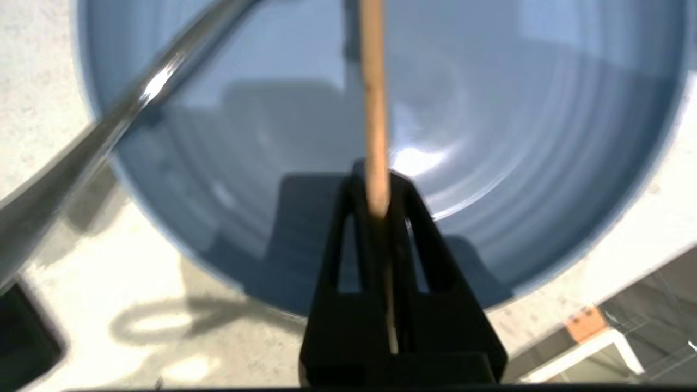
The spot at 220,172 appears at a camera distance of 0.139 metres.
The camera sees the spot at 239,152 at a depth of 0.140 metres.
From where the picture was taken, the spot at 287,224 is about 0.141 metres away.
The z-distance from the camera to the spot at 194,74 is 0.138 metres.
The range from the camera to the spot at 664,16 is 0.113 metres.
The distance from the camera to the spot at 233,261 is 0.128 metres.
